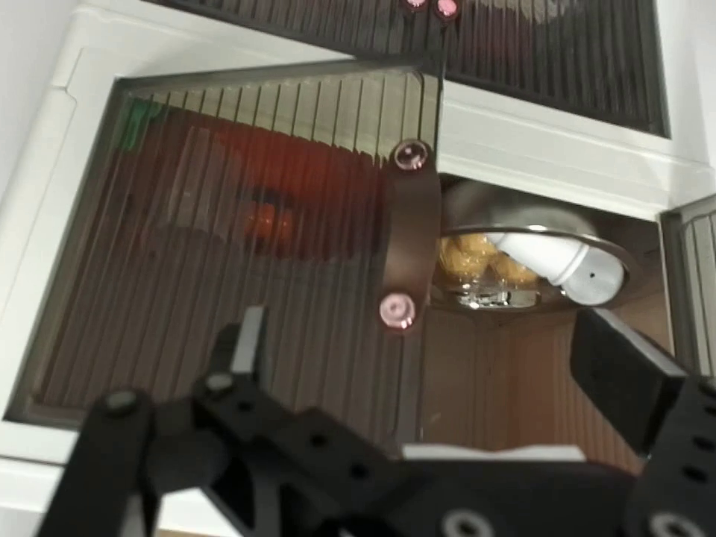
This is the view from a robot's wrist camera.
Could you estimate how far the white bottle at pixel 559,262 is from the camera in centimetres?
=> About 40.6 cm.
How distant is the white bottle at pixel 559,262 from point 551,110 in centimetres?
=> Close to 11.1 cm.
How much more remote from the camera is point 551,110 than point 215,34 in centimetres?
=> Approximately 6.8 cm.
Find the distance between the metal bowl at pixel 536,227 and point 532,136. (in centimetres)
=> Around 6.8 cm, point to point.
